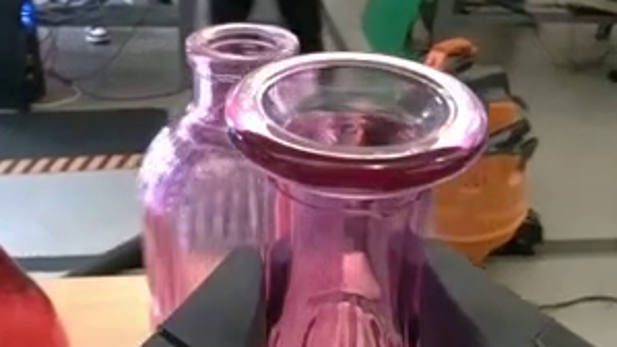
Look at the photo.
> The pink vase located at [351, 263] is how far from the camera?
The camera is 3.6 in from the pink vase located at [351, 263].
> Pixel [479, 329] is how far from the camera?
The camera is 3.0 in from pixel [479, 329].
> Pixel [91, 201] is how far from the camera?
The camera is 85.0 in from pixel [91, 201].
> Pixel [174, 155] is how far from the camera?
The camera is 7.9 in from pixel [174, 155].
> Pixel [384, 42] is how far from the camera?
The camera is 132.4 in from pixel [384, 42].
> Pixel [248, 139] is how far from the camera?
The camera is 3.5 in from pixel [248, 139].
